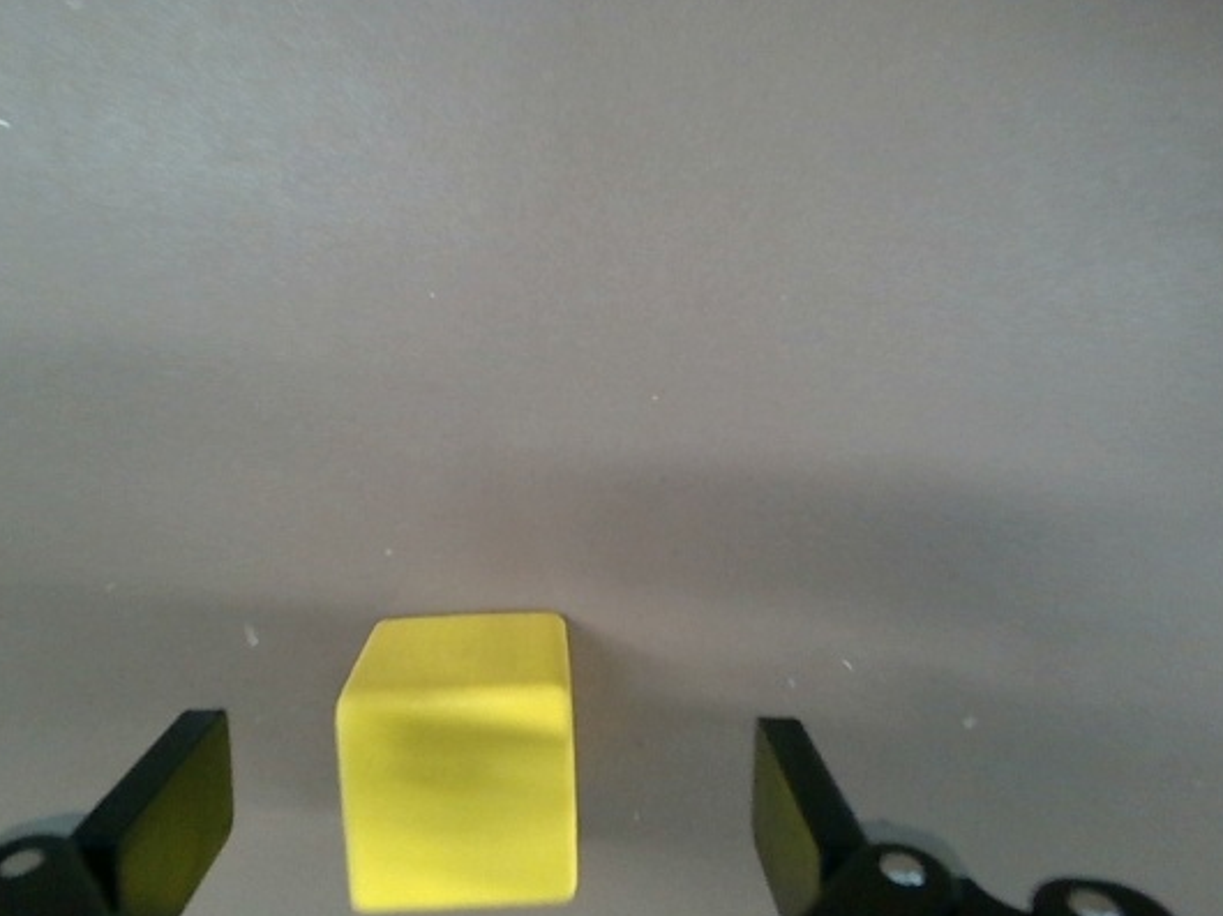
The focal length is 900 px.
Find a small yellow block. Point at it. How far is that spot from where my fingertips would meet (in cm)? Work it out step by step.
Where the fingertips would meet: pixel (500, 739), depth ≈ 16.4 cm
Small yellow block: pixel (453, 704), depth ≈ 18.9 cm
Ahead = object depth - fingertip depth = 18.9 - 16.4 = 2.5 cm
Right of the fingertips ≈ -1.2 cm
Down from the fingertips ≈ 0.2 cm
Straight-line distance = √(ahead² + right² + down²) = √(2.5² + (-1.2)² + 0.2²) = 2.8 cm
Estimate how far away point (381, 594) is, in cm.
23.4
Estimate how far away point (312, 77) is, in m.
0.215
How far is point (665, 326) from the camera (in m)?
0.223
